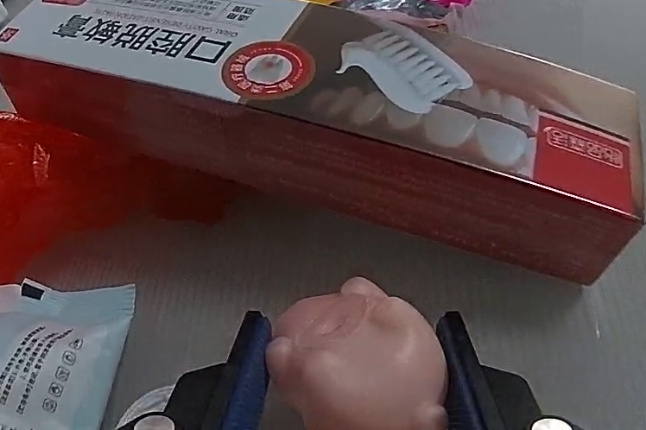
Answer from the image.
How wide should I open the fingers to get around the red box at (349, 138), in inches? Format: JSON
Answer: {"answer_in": 2.2}
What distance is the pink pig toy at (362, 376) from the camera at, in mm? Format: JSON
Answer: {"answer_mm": 94}
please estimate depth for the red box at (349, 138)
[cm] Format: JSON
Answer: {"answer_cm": 12.6}
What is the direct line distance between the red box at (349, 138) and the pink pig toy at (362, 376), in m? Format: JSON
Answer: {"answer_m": 0.057}
